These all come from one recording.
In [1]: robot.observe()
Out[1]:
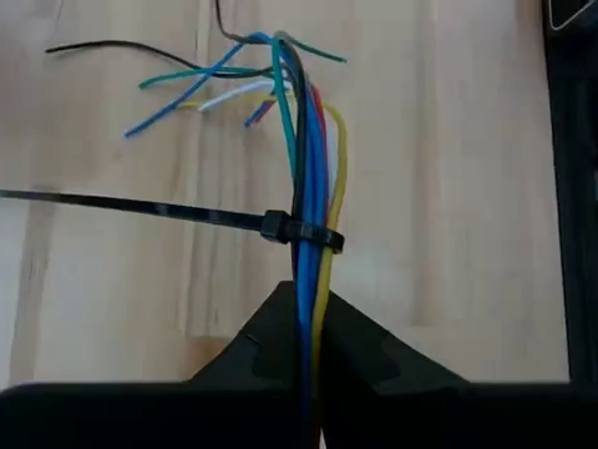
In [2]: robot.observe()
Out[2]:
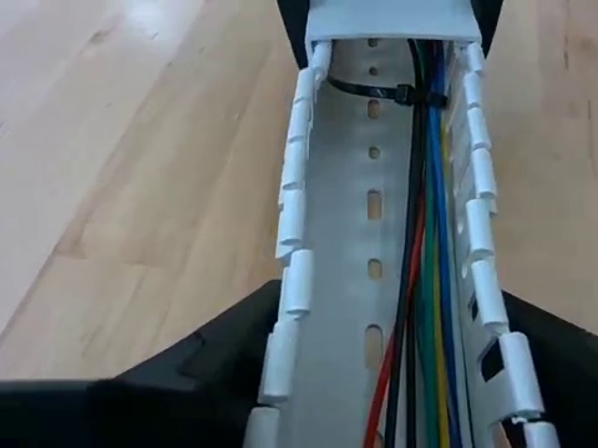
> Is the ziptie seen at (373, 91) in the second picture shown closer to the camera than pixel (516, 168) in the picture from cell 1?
yes
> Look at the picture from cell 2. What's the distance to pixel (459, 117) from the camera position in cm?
about 11.2 centimetres
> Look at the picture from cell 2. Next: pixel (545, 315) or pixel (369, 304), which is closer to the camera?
pixel (545, 315)
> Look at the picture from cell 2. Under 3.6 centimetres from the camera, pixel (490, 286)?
no
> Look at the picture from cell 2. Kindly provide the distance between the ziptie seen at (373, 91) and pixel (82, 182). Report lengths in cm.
about 11.8 centimetres
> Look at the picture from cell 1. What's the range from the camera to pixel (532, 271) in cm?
about 25.4 centimetres
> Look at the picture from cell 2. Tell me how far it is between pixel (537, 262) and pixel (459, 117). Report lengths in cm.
about 5.7 centimetres
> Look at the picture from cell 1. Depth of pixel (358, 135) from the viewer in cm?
about 25.8 centimetres
